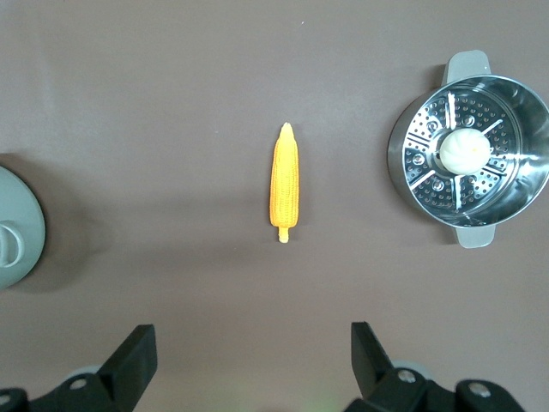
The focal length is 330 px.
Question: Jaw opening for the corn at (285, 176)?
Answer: In reality, the corn at (285, 176) is 4.7 centimetres wide.

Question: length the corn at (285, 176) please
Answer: The longest visible dimension of the corn at (285, 176) is 20.9 centimetres.

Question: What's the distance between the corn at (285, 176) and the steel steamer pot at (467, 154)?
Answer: The steel steamer pot at (467, 154) lies at a distance from the corn at (285, 176) of about 30.0 centimetres.

